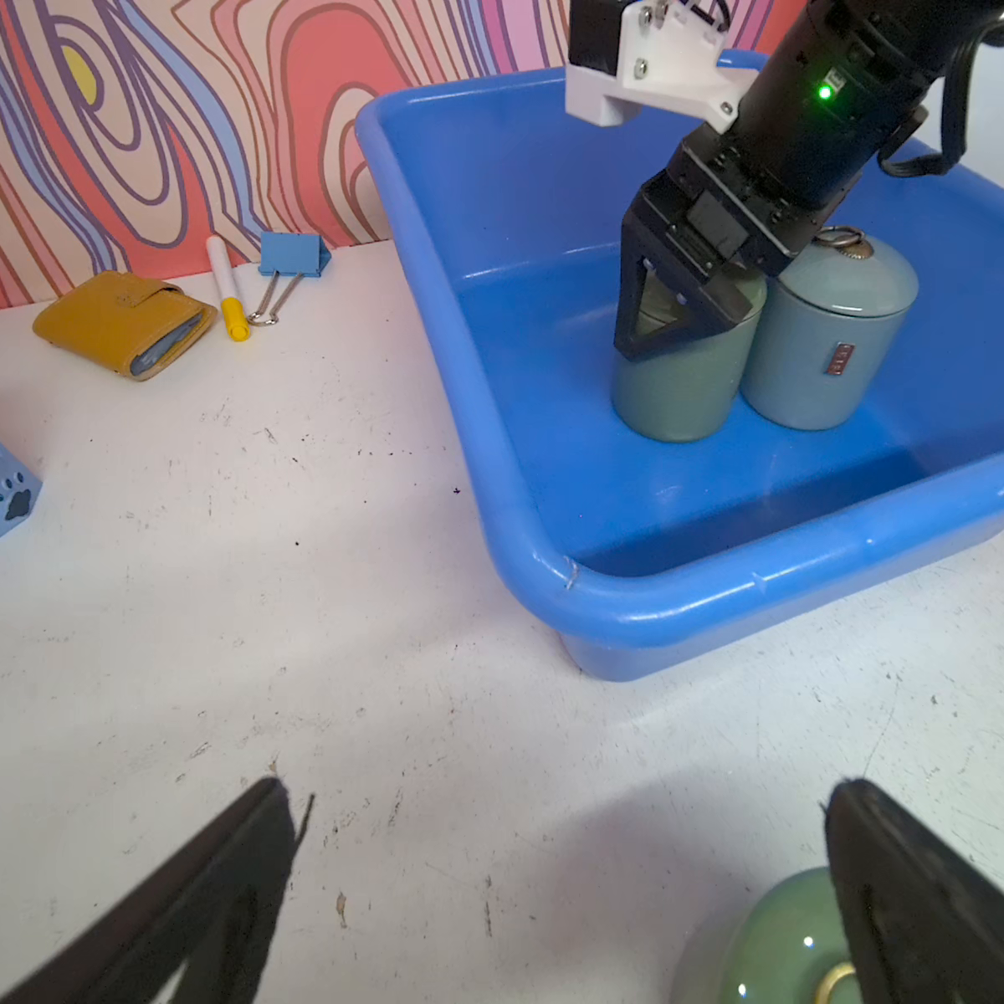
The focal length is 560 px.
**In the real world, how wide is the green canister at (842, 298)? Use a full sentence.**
From the image, the width of the green canister at (842, 298) is estimated at 7.2 centimeters.

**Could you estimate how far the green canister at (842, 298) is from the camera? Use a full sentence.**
In camera coordinates, the green canister at (842, 298) has a depth of 29.8 centimeters.

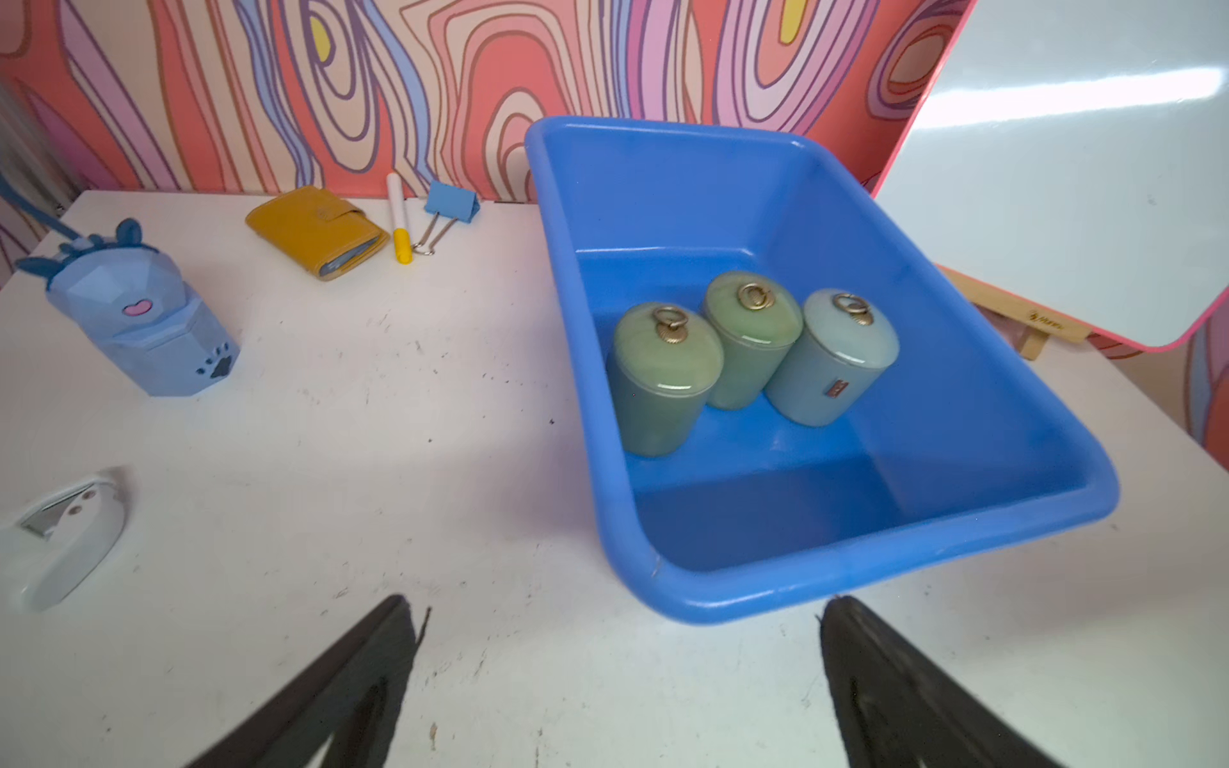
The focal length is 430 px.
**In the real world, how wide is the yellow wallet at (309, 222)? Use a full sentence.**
From the image, the width of the yellow wallet at (309, 222) is estimated at 10.3 centimeters.

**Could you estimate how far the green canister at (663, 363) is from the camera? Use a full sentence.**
In camera coordinates, the green canister at (663, 363) has a depth of 28.2 centimeters.

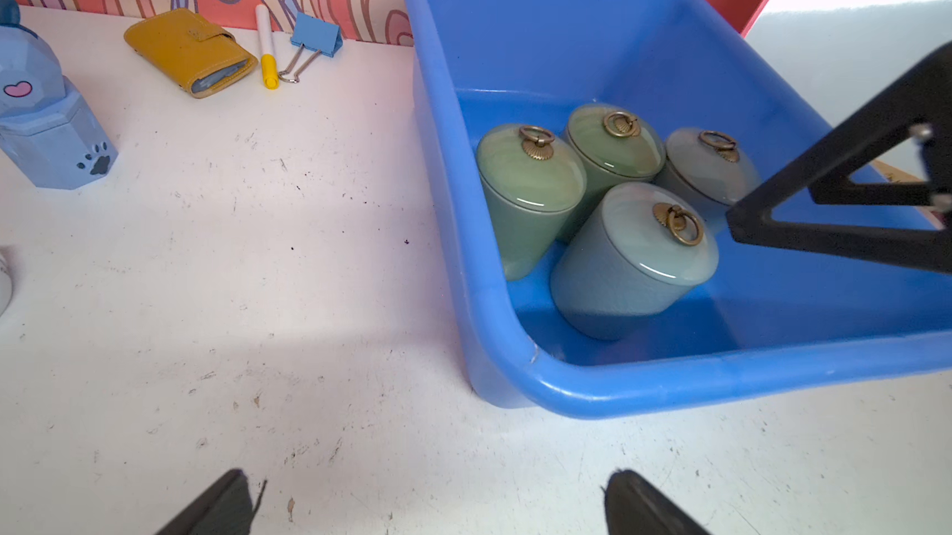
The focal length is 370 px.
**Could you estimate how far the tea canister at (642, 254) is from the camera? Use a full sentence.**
In camera coordinates, the tea canister at (642, 254) has a depth of 22.8 centimeters.

